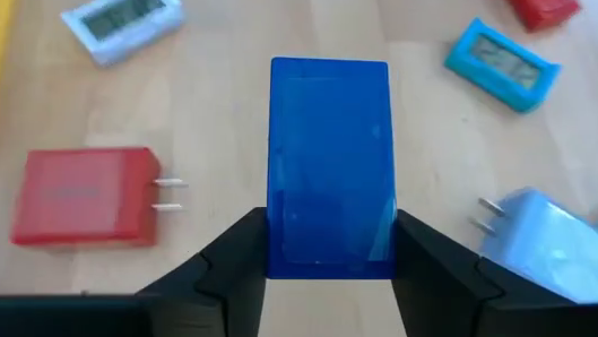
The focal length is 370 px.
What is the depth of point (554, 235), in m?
0.18
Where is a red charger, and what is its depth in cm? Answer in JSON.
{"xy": [86, 193], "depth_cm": 16.8}
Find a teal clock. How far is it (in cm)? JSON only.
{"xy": [502, 62], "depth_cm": 23.1}
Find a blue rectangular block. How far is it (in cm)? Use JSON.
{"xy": [330, 157], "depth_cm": 9.9}
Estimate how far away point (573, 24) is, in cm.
26.8
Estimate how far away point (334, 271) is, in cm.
9.4
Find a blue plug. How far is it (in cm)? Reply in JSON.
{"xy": [554, 241], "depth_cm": 17.6}
